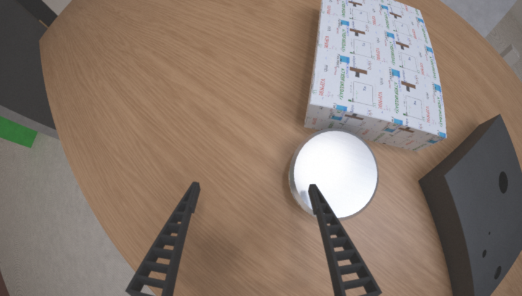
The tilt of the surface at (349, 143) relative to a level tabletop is 0 deg.
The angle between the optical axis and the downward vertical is 15 deg.
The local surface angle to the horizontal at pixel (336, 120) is 90 deg.
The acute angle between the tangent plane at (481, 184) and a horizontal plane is 0 deg.
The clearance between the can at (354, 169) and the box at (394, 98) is 0.6 cm.
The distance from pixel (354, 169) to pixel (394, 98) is 7.5 cm.
